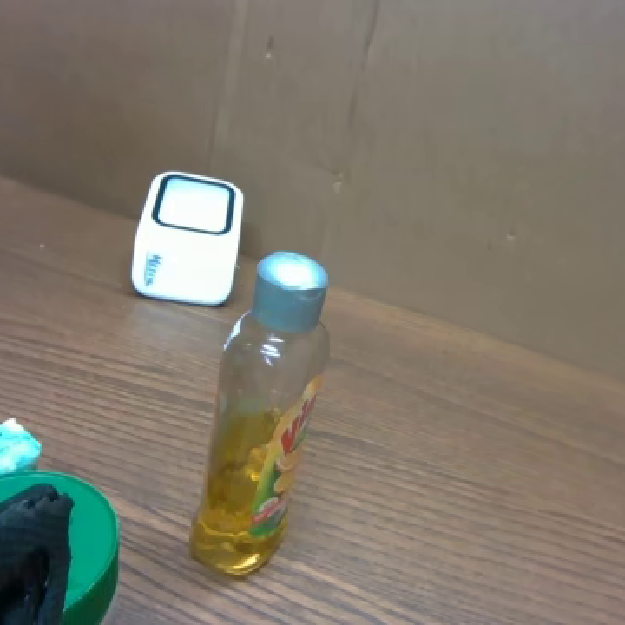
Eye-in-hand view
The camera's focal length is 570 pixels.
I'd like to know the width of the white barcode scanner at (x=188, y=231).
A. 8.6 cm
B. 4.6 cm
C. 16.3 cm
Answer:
A
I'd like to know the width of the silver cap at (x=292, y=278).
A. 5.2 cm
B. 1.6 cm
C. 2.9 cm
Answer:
C
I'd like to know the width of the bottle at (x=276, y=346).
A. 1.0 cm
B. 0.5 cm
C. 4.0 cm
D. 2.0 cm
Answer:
C
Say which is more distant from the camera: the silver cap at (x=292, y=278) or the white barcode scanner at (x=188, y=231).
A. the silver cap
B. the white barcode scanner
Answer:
B
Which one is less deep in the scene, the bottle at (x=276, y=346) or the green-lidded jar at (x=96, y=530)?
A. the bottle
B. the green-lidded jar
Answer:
B
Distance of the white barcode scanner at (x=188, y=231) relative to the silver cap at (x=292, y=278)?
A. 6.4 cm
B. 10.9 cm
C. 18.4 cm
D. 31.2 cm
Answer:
D
